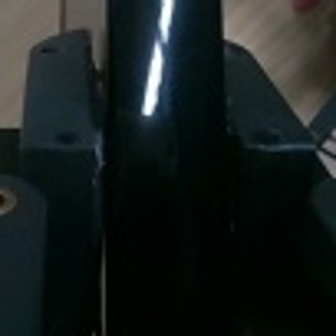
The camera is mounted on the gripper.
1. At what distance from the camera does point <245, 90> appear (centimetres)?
9.5 centimetres
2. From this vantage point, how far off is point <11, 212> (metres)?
0.073 metres
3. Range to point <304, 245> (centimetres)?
8.0 centimetres
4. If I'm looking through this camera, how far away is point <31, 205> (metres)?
0.074 metres
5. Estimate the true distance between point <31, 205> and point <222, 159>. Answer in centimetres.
2.3 centimetres
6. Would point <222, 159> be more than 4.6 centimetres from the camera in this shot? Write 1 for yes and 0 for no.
1
